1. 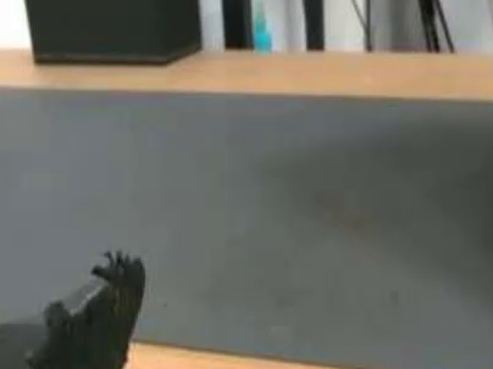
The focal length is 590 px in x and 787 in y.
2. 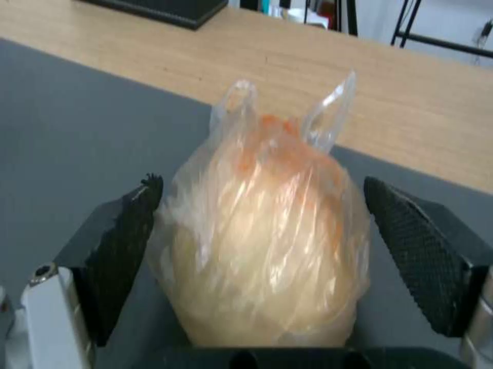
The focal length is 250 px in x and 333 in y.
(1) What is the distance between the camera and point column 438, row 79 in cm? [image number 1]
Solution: 67.1 centimeters.
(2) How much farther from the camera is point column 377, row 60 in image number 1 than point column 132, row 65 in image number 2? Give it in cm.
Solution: 55.2 centimeters.
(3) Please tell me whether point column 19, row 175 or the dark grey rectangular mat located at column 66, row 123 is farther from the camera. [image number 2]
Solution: The dark grey rectangular mat located at column 66, row 123.
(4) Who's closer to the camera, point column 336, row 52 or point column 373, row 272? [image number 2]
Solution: Point column 373, row 272.
